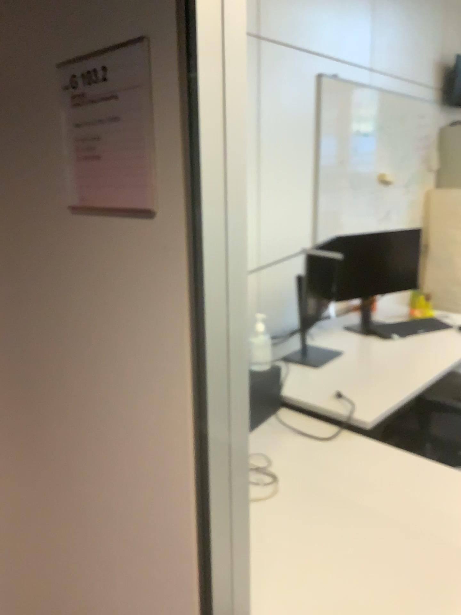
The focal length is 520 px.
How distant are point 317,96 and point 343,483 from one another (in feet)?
5.15

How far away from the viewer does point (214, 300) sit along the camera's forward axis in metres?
0.69

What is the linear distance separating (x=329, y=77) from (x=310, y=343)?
1183 millimetres

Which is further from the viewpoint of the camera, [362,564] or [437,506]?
[437,506]

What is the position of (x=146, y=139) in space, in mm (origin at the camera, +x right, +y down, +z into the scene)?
(-108, -210, 678)

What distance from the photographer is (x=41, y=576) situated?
1144mm

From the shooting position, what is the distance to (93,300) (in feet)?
2.75

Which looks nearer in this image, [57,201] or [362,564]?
[57,201]

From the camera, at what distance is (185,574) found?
2.55 feet

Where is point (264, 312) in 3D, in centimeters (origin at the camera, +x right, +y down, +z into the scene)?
(16, 5, 246)

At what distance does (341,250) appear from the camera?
2.28 m

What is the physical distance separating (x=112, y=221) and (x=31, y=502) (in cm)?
70

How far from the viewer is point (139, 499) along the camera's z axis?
853 mm

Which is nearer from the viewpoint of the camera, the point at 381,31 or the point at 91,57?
the point at 91,57

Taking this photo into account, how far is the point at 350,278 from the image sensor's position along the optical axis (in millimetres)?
2258

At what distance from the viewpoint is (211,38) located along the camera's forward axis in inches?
24.6

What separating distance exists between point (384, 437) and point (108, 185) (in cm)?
165

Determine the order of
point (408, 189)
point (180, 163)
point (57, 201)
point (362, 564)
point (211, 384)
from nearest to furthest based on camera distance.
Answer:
point (180, 163) < point (211, 384) < point (57, 201) < point (362, 564) < point (408, 189)

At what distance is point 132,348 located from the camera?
2.60ft

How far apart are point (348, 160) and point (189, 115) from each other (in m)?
1.62

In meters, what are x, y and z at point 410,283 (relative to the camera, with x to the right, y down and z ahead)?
(0.71, -0.07, 2.05)

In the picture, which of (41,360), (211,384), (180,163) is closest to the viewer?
(180,163)

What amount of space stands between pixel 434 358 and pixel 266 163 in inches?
44.2
